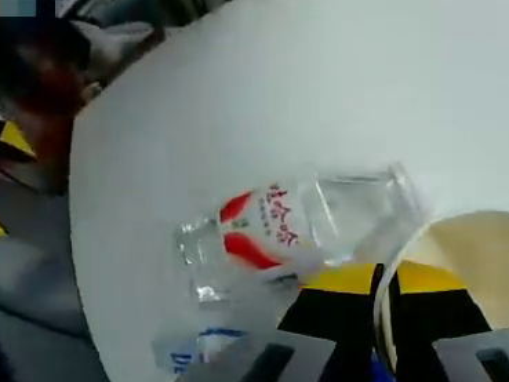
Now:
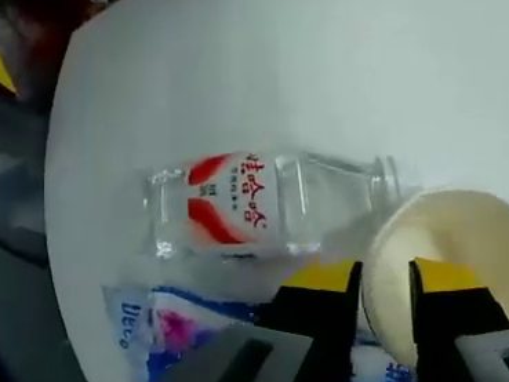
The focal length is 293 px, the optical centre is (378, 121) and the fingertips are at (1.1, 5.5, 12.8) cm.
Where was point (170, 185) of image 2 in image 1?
[201, 230]
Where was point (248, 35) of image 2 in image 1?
[246, 86]
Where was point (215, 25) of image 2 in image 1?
[213, 84]
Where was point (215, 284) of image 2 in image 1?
[261, 315]
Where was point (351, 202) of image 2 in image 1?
[370, 210]
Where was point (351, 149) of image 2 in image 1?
[361, 163]
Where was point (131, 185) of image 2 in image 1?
[162, 240]
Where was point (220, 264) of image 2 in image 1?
[262, 293]
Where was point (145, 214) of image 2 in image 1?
[182, 263]
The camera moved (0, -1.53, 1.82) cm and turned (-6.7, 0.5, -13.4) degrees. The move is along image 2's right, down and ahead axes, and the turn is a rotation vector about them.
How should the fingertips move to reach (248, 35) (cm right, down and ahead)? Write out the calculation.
Match in image 1: (246, 86)
Lens distortion: too large to triangulate
Depth by eye ≈ 22.0 cm
Right of the camera ≈ -10.8 cm
Down from the camera ≈ -7.3 cm
Offset = (right, down, depth) - fingertips = (-10.8, -7.3, 22.0) - (1.1, 5.5, 12.8) = (-11.9, -12.8, 9.2) cm
Between the fingers? no
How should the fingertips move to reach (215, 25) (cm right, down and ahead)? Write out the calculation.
Match in image 1: (213, 84)
Lens distortion: too large to triangulate
Depth by eye ≈ 22.4 cm
Right of the camera ≈ -14.7 cm
Down from the camera ≈ -8.7 cm
Offset = (right, down, depth) - fingertips = (-14.7, -8.7, 22.4) - (1.1, 5.5, 12.8) = (-15.8, -14.2, 9.6) cm
Between the fingers? no
